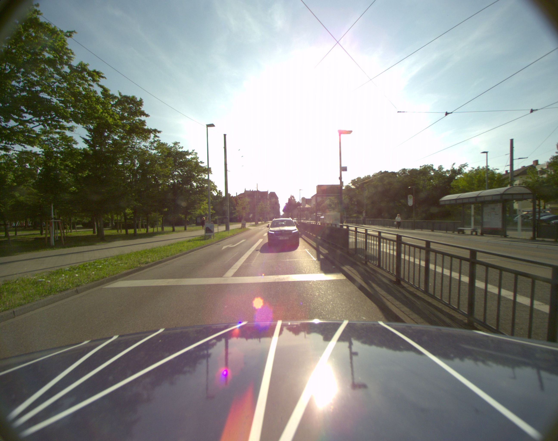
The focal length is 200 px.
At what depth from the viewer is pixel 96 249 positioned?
10.2 meters

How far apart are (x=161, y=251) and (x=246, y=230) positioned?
53.8 ft

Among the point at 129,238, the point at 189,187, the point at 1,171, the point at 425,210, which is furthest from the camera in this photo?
the point at 425,210

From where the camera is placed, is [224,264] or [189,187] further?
[189,187]

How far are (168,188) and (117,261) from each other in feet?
67.4

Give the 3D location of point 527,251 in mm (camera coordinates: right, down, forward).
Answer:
(10861, 1248, 8590)

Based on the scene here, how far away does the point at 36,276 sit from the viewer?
18.4ft

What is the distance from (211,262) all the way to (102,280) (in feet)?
10.6

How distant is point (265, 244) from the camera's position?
42.2 feet

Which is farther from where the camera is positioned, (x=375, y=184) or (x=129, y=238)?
(x=375, y=184)

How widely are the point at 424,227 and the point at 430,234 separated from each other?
5010mm

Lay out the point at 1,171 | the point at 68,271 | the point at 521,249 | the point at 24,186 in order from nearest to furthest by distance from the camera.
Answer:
the point at 68,271
the point at 1,171
the point at 521,249
the point at 24,186

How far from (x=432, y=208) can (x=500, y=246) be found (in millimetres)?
29226

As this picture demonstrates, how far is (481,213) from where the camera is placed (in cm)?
1358

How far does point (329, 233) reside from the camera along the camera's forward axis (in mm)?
8946

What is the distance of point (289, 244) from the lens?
12264mm

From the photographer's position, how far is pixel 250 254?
9.10 metres

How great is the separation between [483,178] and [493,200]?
68.1 ft

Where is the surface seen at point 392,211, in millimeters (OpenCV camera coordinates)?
(25803, -2464, 45102)

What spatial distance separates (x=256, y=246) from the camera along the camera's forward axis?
12115 mm

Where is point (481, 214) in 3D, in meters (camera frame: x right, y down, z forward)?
(13.98, -0.54, 13.59)

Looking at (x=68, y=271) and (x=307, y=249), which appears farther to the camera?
(x=307, y=249)

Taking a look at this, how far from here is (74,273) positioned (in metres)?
5.95
